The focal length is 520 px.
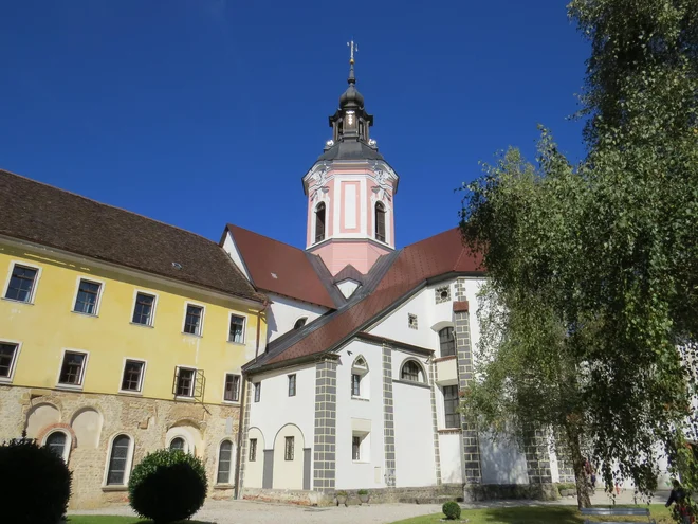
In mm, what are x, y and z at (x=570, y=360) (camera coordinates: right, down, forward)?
(5768, 2560, 13438)

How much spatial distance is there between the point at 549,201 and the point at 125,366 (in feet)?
55.1

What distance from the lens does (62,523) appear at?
11016mm

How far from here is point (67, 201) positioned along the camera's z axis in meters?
22.2

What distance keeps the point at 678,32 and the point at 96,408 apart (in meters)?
19.8

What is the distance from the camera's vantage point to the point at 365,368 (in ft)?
67.4

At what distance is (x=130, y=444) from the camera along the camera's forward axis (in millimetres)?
18844

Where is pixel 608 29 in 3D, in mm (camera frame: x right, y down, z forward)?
(5128, -4595, 10195)

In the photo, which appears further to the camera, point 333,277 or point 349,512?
point 333,277

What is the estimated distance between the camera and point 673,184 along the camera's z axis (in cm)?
729

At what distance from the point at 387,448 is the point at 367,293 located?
1041 centimetres

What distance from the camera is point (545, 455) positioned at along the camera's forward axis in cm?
2086

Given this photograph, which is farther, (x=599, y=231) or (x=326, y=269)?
(x=326, y=269)

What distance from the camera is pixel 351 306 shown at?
88.6 feet

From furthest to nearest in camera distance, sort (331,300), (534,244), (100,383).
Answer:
(331,300) > (100,383) > (534,244)

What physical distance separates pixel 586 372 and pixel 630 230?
607 cm

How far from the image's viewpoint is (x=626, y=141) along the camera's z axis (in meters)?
8.71

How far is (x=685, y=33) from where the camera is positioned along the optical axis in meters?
9.66

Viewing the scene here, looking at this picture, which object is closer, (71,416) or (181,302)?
(71,416)

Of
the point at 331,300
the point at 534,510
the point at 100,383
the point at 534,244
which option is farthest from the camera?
the point at 331,300

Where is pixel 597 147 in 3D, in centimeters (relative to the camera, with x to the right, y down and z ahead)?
(469, -216, 976)

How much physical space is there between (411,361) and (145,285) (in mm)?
11724

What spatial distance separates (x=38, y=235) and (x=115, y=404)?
6.74m
